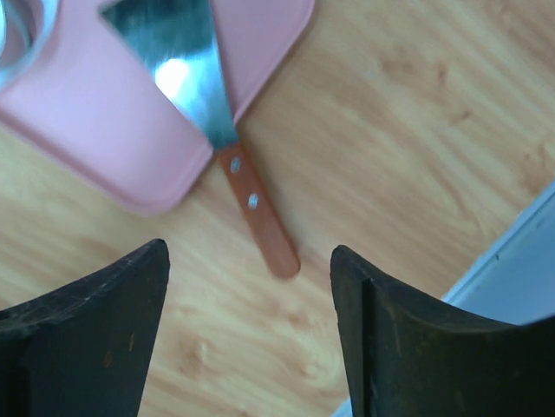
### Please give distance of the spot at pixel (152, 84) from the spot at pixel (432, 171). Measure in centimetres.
About 23.4 centimetres.

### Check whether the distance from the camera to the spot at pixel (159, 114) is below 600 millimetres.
yes

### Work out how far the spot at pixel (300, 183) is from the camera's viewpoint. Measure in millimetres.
It's about 307 millimetres away.

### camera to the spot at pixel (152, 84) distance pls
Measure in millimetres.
Estimated at 271 millimetres.

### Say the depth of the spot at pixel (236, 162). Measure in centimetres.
The spot at pixel (236, 162) sits about 27.7 centimetres away.

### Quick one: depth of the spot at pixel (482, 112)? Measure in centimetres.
30.3 centimetres, roughly.

